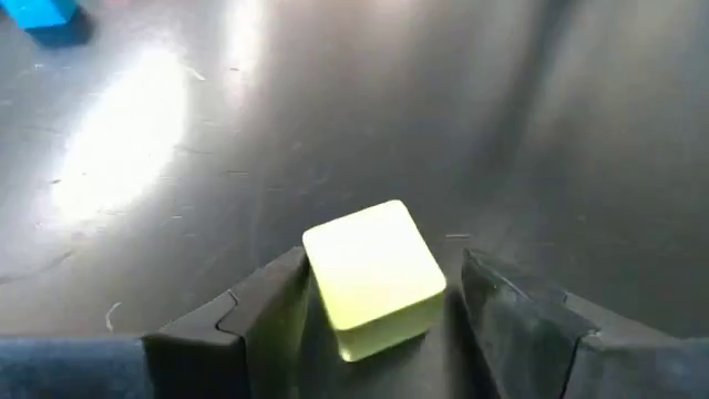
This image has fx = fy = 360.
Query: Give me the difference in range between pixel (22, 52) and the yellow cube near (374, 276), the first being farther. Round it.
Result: About 5 inches
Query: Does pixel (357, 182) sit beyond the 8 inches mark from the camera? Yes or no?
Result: No
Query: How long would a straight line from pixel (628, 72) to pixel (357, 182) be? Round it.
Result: About 6 inches
